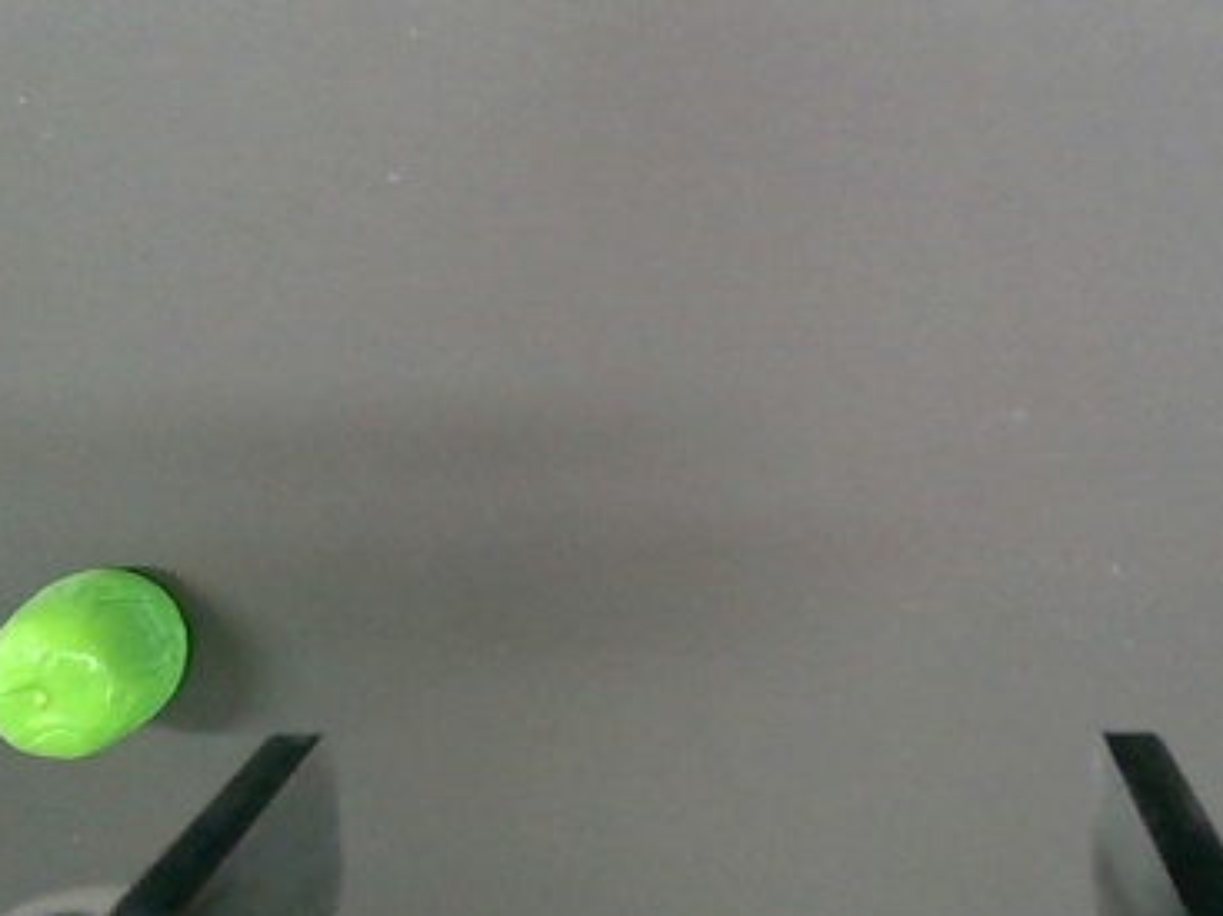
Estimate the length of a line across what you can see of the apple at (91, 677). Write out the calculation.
Real span: about 7.5 cm
Endpoints: (44, 590), (126, 739)
Apparent span = sqrt((126 - 44)^2 + (739 - 590)^2) = 170 px
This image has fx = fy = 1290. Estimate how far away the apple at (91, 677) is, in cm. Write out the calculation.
Distance = focal length * real span / apparent span = 1290 * 7.5 / 170 = 56.9 cm
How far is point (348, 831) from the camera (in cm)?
62.0
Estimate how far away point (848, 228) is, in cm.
55.7
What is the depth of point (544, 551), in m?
0.589
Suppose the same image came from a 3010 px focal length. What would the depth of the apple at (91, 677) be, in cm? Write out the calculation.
Distance = focal length * real span / apparent span = 3010 * 7.5 / 170 = 132.8 cm
